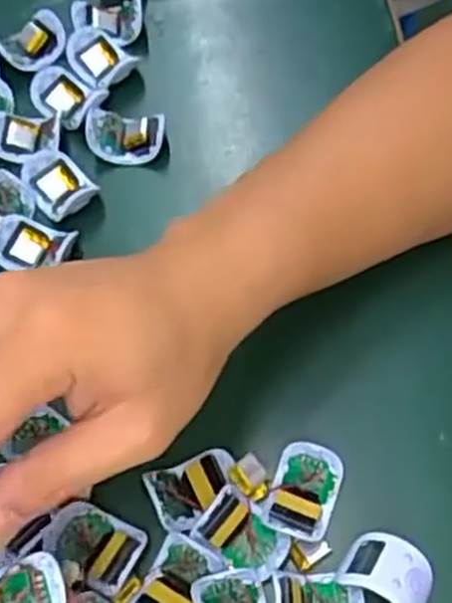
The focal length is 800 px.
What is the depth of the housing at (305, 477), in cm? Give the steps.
Opposite edges: (323, 446), (286, 533)
Physical size: about 4.4 cm
Apparent size = sqrt((323 - 286)^2 + (533 - 446)^2) = 95 px
Depth = focal length * physical size / apparent size = 800 * 4.4 / 95 = 37.1 cm
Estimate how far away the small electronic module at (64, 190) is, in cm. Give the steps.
Opposite edges: (30, 156), (81, 209)
Physical size: about 4.1 cm
Apparent size = sqrt((81 - 30)^2 + (209 - 156)^2) = 74 px
Depth = focal length * physical size / apparent size = 800 * 4.1 / 74 = 44.3 cm
